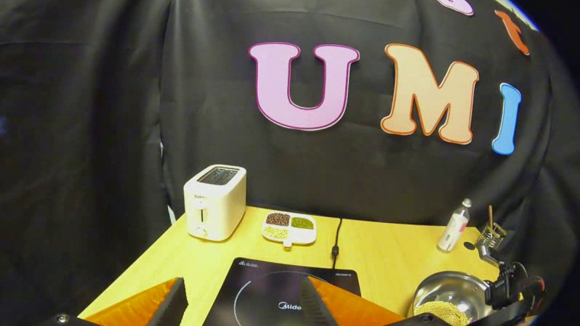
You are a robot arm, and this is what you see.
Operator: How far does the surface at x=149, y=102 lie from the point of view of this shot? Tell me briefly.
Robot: It's 702 mm away.
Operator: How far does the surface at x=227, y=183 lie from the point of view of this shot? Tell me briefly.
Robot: It's 574 mm away.
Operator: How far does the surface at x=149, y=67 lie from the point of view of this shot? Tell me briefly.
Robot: It's 661 mm away.
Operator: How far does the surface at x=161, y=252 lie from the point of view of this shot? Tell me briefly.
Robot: It's 465 mm away.
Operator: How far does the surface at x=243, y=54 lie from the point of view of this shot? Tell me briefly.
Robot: It's 676 mm away.
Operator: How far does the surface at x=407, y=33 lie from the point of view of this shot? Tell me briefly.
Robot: It's 595 mm away.
